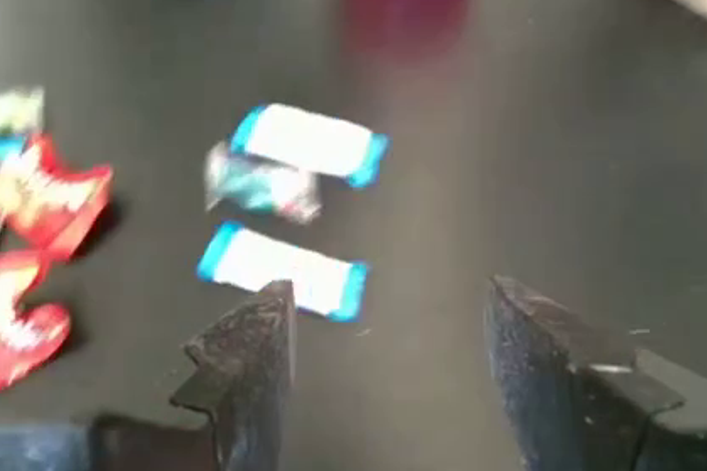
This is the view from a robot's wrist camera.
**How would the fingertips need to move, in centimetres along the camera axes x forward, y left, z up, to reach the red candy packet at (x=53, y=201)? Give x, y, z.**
(21.5, 17.8, 2.8)

